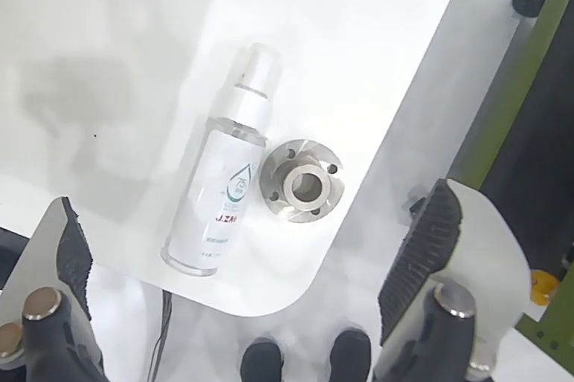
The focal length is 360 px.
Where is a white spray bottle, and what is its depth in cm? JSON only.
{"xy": [225, 167], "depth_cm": 21.2}
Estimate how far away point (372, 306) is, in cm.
95.1
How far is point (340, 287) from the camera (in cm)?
93.6
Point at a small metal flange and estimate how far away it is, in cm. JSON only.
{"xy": [303, 180], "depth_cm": 22.9}
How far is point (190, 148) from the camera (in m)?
0.244
